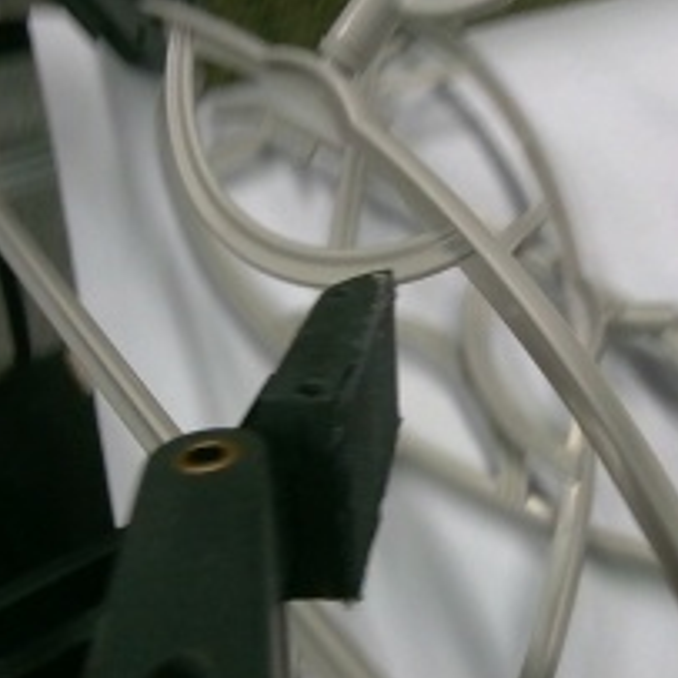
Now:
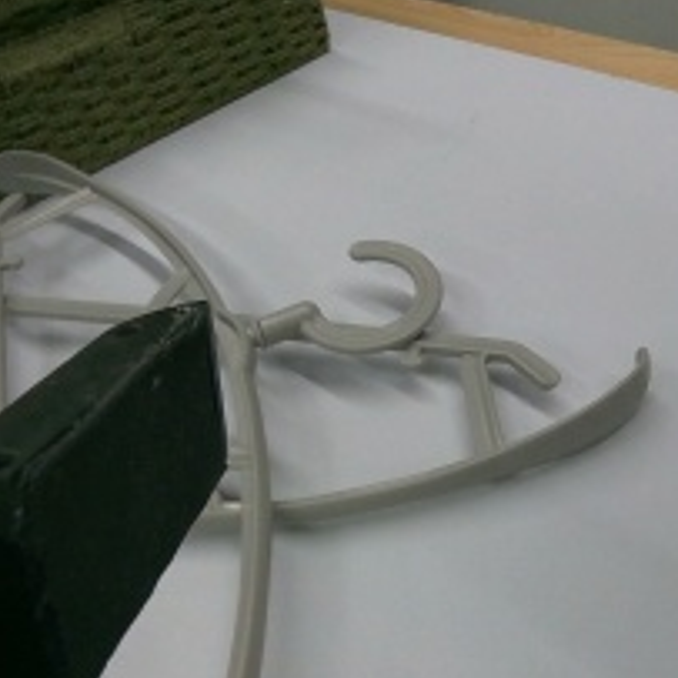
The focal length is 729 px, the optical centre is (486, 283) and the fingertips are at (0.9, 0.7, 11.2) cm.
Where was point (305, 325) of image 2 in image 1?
[667, 332]
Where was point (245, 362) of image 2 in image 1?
[593, 348]
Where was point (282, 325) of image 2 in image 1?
[645, 324]
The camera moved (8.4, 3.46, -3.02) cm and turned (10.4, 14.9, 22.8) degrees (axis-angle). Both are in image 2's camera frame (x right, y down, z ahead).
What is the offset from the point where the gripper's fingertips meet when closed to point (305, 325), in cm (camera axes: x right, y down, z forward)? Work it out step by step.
Match in image 1: (667, 332)
Lens distortion: small
Corrected for the turn = (667, 332) rotated by (-10.4, -14.9, -22.8) degrees = (511, 424)
Disparity in x = 511 - 305 = 206 px
Pixels from centre = 511 - 486 = 25 px
Depth = (focal length * move right - pixels from centre * move ahead) / disparity = (729 * 8.4 - 25 * (-3.02)) / 206 = (6123.6 - (-75.5)) / 206 = 6199.1 / 206 = 30.1 cm
Right of the camera = (x - centre x) * depth / focal length = (305 - 486) * 30.1 / 729 = -7.5 cm
Down from the camera = (y - centre y) * depth / focal length = (325 - 283) * 30.1 / 729 = 1.7 cm
From the fingertips = (right, down, depth) - fingertips = (-7.5, 1.7, 30.1) - (0.9, 0.7, 11.2) = (-8.4, 1.0, 18.9) cm
Is that point where the fingertips would close? no
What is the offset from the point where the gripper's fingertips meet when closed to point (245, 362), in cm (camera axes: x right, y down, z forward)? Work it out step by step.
Match in image 1: (593, 348)
Lens distortion: small
Corrected for the turn = (593, 348) rotated by (-10.4, -14.9, -22.8) degrees = (451, 471)
Disparity in x = 451 - 245 = 206 px
Pixels from centre = 451 - 486 = -35 px
Depth = (focal length * move right - pixels from centre * move ahead) / disparity = (729 * 8.4 - (-35) * (-3.02)) / 206 = (6123.6 - 105.7) / 206 = 6017.9 / 206 = 29.2 cm
Right of the camera = (x - centre x) * depth / focal length = (245 - 486) * 29.2 / 729 = -9.7 cm
Down from the camera = (y - centre y) * depth / focal length = (362 - 283) * 29.2 / 729 = 3.2 cm
From the fingertips = (right, down, depth) - fingertips = (-9.7, 3.2, 29.2) - (0.9, 0.7, 11.2) = (-10.6, 2.5, 18.0) cm
Is that point where the fingertips would close? no
